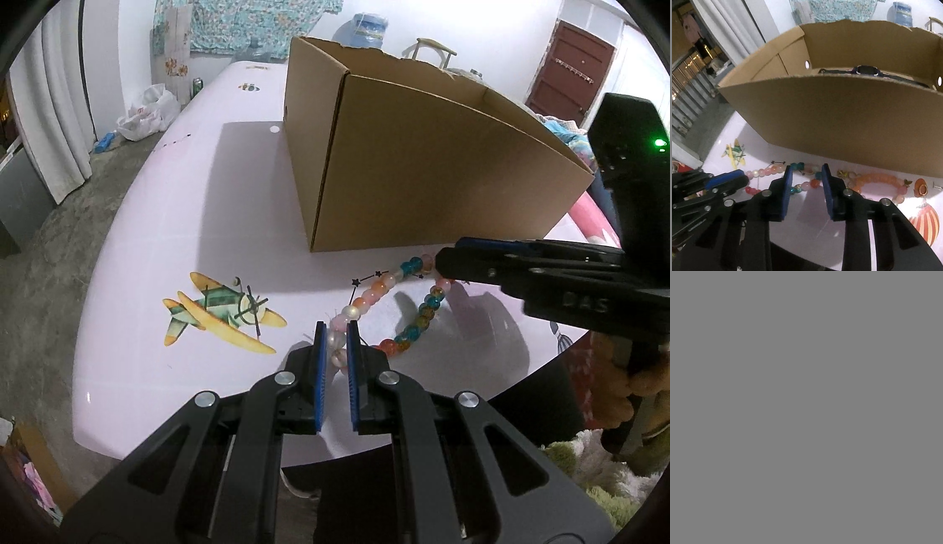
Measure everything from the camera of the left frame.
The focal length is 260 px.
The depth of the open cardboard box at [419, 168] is 131 millimetres.
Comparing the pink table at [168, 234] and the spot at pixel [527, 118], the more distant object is the spot at pixel [527, 118].
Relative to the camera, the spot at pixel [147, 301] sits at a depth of 128 millimetres.
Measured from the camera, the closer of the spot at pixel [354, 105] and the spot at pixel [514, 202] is the spot at pixel [354, 105].
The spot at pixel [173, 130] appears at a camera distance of 242 millimetres.
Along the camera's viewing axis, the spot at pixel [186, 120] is 260 millimetres out.
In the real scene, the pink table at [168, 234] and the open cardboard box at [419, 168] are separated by 174 millimetres, point to point.
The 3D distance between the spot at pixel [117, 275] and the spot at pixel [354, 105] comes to 180 millimetres.
